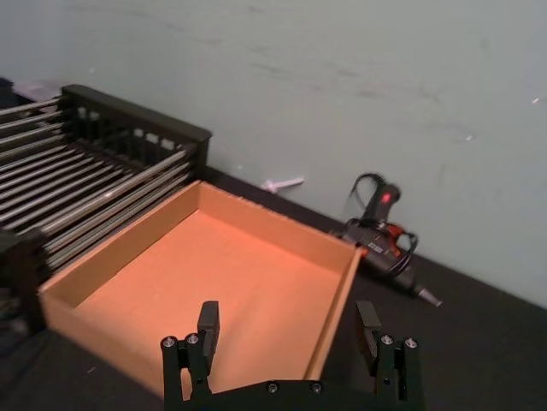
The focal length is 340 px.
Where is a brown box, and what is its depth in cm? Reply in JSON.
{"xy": [278, 276], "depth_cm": 34.6}
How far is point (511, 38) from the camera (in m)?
0.304
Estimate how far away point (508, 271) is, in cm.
39.1
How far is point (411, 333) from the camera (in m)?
0.318
